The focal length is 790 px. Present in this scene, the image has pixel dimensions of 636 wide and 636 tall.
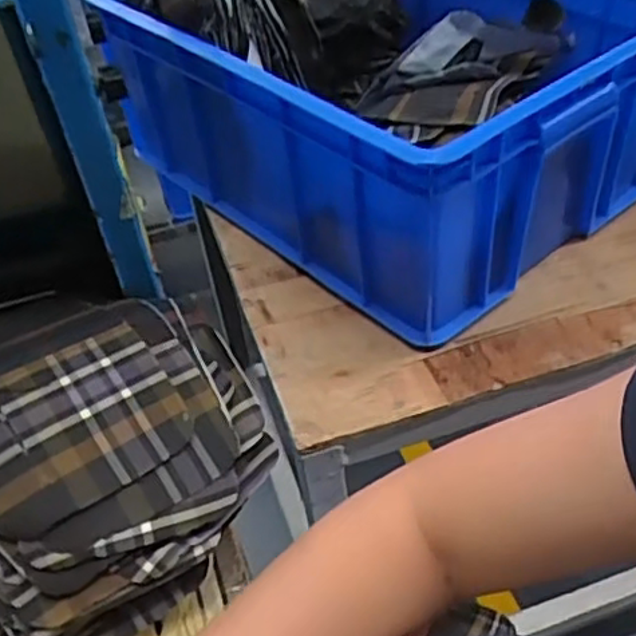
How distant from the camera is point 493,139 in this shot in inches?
23.61

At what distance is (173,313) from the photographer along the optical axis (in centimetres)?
54.0

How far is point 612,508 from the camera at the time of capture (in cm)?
34.9

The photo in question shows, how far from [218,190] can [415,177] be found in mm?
326

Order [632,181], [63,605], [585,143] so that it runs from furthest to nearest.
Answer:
[632,181] → [585,143] → [63,605]

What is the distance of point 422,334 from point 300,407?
0.128 meters

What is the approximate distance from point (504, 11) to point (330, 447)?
1.851 feet

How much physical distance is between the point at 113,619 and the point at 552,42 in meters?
0.648

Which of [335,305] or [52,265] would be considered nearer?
[52,265]

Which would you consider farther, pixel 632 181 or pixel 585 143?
pixel 632 181

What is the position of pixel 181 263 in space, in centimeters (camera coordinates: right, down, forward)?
(-30.4, -12.1, 178.2)

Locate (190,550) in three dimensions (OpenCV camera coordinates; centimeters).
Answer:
(-7.6, 14.0, 47.0)

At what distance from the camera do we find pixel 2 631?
464 mm

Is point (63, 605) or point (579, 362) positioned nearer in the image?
point (63, 605)

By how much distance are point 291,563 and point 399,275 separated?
0.453 metres

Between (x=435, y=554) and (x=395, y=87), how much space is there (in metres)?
0.533

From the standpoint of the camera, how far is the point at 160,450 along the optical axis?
48.3 cm

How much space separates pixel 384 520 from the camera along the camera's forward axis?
38.5cm

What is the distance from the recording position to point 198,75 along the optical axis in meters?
0.747

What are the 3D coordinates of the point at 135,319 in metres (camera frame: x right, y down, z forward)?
(-0.122, 0.001, 0.536)

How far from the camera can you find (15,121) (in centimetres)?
71.0

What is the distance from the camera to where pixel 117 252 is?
22.12 inches

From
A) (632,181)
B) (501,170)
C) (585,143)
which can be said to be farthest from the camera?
(632,181)
